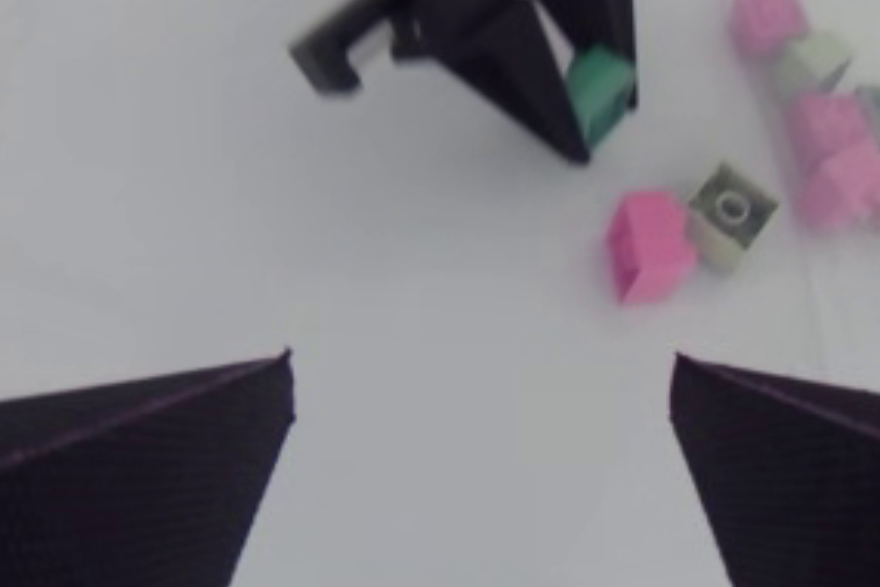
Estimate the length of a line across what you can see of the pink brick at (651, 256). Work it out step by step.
Actual size: about 4.1 cm
Edges: (635, 192), (662, 299)
Apparent size = sqrt((662 - 635)^2 + (299 - 192)^2) = 110 px
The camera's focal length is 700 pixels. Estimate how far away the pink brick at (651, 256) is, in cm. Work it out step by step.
Distance from the camera = focal length * actual size / apparent size = 700 * 4.1 / 110 = 26.1 cm
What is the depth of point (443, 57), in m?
0.215
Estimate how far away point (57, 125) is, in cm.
28.9
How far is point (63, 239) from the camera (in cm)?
26.0
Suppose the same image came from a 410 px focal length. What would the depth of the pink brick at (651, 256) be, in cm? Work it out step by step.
Distance from the camera = focal length * actual size / apparent size = 410 * 4.1 / 110 = 15.3 cm
